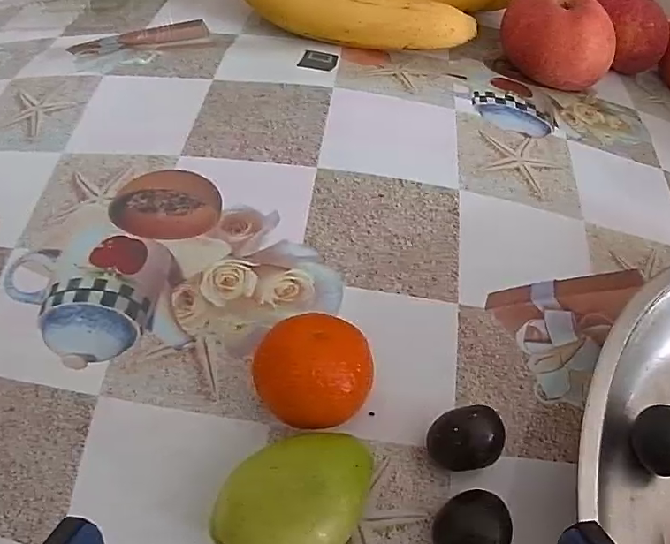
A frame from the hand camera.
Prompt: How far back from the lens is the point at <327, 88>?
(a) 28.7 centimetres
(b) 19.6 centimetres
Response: a

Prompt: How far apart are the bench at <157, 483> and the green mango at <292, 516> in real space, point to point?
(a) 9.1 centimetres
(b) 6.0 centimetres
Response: b

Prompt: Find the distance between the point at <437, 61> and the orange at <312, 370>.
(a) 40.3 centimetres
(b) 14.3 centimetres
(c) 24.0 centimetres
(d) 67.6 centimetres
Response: c

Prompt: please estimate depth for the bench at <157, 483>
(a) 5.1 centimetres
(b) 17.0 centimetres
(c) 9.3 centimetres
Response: b

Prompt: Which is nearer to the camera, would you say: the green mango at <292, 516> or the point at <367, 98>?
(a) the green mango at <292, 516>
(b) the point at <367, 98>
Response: a

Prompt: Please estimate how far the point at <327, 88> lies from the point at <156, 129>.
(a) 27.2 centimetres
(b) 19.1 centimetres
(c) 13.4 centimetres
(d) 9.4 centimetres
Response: d

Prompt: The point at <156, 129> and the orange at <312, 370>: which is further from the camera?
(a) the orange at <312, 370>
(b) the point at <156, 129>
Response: b

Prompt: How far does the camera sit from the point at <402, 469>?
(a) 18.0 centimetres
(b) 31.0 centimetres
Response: a

